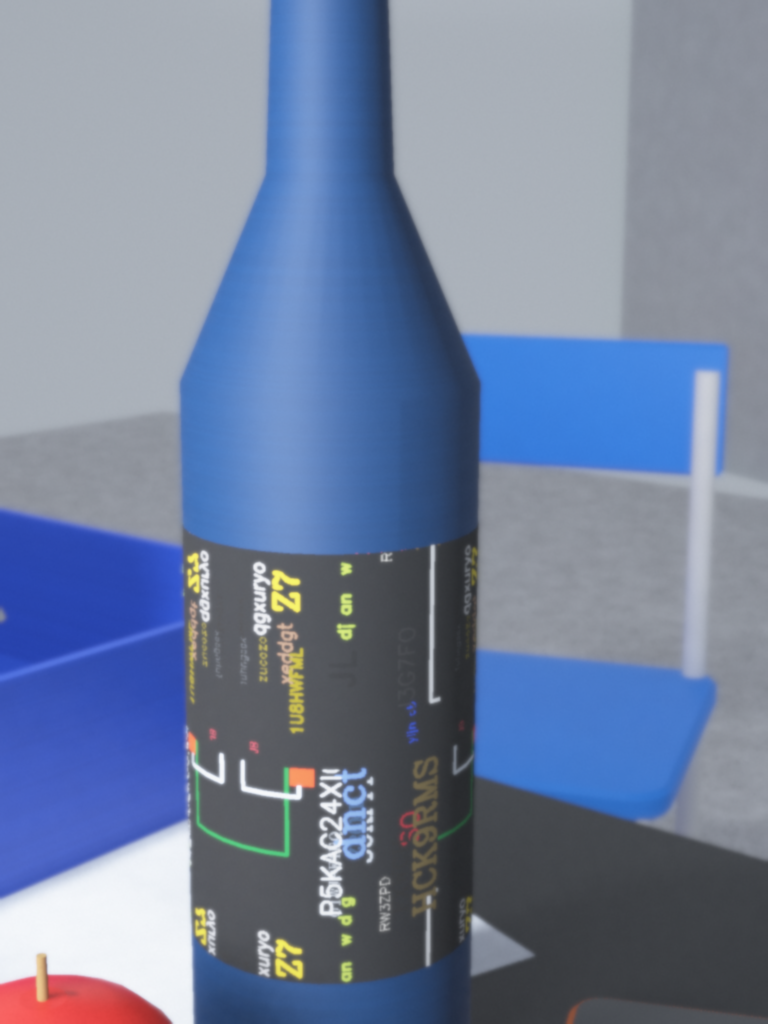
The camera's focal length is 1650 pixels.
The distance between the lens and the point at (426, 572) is 15.6 inches.
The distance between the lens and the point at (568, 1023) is 18.0 inches.
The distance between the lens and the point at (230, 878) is 16.3 inches.
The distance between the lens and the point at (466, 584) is 16.2 inches.
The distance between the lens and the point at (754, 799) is 109.4 inches.
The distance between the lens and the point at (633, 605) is 156.4 inches.
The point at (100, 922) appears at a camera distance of 20.9 inches.
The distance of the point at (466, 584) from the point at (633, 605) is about 142.3 inches.
